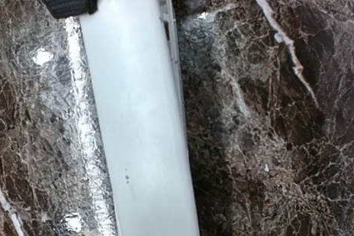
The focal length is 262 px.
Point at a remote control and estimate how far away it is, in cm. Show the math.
Pixel: (143, 143)
Endpoints: (104, 151), (185, 139)
Apparent span = sqrt((185 - 104)^2 + (151 - 139)^2) = 82 px
Real span ≈ 2.8 cm
Distance = focal length * real span / apparent span = 262 * 2.8 / 82 = 8.9 cm
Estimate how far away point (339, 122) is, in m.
0.106
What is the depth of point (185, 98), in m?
0.114
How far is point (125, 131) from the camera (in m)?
0.085
